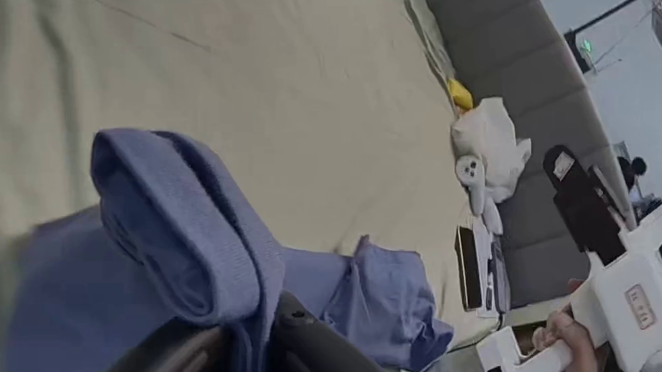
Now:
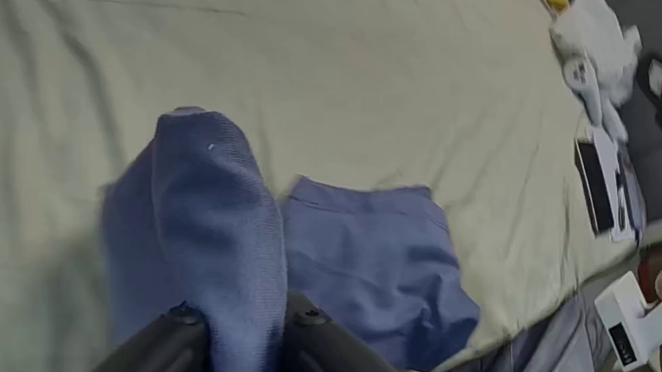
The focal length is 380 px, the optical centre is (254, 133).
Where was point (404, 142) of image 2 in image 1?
[320, 198]
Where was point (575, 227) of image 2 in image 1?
[448, 301]
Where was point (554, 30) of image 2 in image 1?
[455, 128]
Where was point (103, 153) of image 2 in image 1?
[61, 150]
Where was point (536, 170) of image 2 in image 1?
[421, 244]
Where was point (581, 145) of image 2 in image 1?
[461, 230]
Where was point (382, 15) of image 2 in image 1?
[319, 82]
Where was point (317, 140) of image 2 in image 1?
[251, 181]
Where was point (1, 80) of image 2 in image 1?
out of view
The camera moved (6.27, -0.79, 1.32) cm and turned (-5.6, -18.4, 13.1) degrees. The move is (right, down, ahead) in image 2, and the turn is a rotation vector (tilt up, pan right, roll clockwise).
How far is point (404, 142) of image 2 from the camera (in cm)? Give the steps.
Same point in image 1: (320, 198)
Lens distortion: too large to triangulate
Estimated depth ≈ 36.4 cm
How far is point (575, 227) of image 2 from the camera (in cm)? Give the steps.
Same point in image 1: (448, 301)
Lens distortion: too large to triangulate
Estimated depth ≈ 40.9 cm
